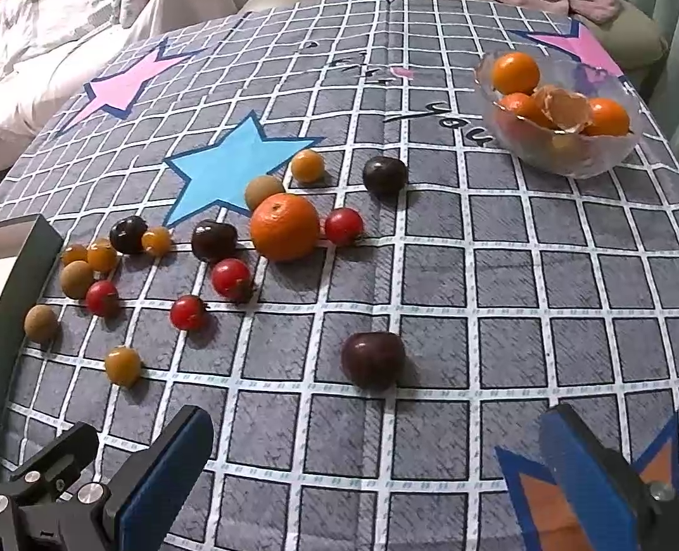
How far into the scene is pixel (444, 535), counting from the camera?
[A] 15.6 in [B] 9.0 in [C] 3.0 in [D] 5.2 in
D
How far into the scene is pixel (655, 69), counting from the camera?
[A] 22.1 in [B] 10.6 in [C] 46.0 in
A
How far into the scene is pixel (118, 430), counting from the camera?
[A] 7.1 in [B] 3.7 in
A
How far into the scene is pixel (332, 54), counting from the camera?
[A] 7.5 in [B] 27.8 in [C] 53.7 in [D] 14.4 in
D
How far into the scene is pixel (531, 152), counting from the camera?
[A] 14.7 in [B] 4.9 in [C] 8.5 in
C
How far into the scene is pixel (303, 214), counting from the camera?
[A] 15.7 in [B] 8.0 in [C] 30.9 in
B
